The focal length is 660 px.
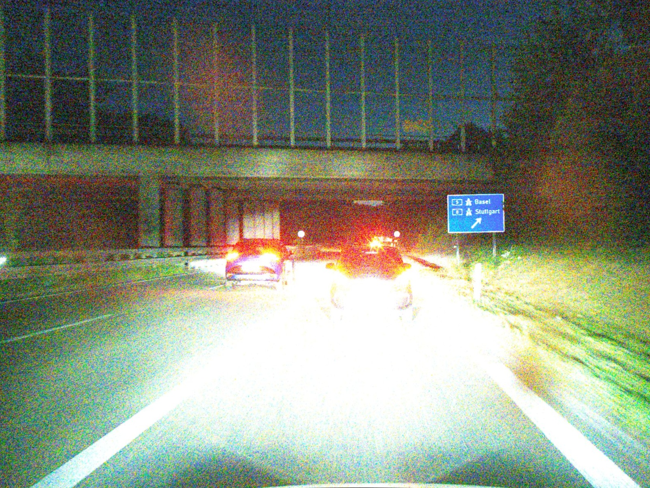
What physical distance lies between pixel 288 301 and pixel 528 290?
26.2 feet

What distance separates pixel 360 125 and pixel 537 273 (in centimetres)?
1592

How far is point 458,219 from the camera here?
31175 mm

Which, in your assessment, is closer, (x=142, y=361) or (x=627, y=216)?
(x=142, y=361)

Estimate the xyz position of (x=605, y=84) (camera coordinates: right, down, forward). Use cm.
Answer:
(967, -523, 2219)

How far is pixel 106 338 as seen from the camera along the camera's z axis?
10.4m

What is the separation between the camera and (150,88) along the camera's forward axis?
33658mm

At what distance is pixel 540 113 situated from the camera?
25.9 metres

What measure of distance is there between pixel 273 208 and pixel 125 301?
5636 centimetres

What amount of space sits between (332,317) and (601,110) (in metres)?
11.5

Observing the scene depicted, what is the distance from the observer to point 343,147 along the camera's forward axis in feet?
125

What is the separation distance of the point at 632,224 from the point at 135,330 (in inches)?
613

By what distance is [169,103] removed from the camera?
34135mm

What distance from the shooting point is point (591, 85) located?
21.7 meters

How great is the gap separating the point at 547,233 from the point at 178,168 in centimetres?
1818

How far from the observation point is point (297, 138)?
1467 inches

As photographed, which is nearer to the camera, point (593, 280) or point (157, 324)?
point (157, 324)

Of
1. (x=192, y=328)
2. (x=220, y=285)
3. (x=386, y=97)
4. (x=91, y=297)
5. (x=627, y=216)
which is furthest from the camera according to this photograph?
(x=386, y=97)

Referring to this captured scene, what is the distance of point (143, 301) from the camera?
16.9m

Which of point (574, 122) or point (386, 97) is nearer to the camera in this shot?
point (574, 122)

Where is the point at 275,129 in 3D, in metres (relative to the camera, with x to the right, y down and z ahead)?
(-2.64, -5.85, 35.30)

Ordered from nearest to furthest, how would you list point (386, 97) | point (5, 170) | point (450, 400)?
point (450, 400)
point (5, 170)
point (386, 97)

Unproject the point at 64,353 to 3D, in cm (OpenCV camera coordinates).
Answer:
(-348, 139, 898)
